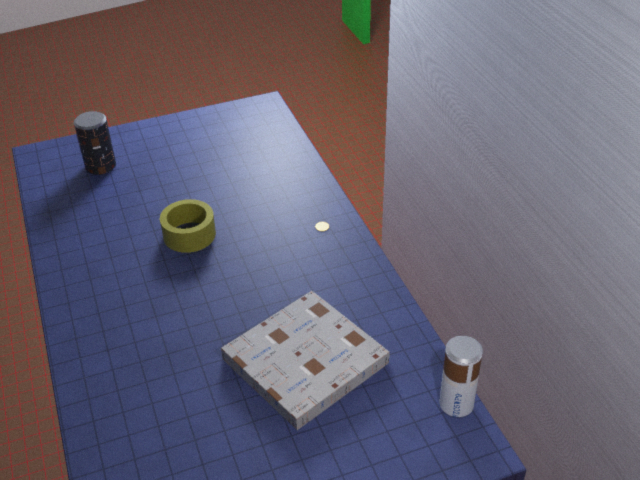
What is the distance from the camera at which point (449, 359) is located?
1203 mm

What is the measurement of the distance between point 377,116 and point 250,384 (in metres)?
2.18

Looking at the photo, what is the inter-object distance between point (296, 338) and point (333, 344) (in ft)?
0.20

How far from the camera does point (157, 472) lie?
121.4 centimetres

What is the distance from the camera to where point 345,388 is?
4.272 feet

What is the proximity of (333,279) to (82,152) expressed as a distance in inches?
24.46

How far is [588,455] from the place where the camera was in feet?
5.35

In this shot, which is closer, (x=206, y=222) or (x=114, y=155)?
(x=206, y=222)

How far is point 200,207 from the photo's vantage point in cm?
160.8

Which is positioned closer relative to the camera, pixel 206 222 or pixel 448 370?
pixel 448 370

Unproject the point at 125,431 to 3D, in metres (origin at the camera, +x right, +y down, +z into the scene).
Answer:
(-0.297, 0.292, 1.270)

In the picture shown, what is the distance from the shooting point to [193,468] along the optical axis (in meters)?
1.22

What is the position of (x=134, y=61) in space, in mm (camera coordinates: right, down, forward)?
(-834, -802, 3736)

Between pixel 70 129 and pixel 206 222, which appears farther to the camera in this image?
pixel 70 129

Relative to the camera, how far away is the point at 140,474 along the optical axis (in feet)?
3.98

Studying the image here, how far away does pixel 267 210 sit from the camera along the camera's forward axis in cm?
166.6

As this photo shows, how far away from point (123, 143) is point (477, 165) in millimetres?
780

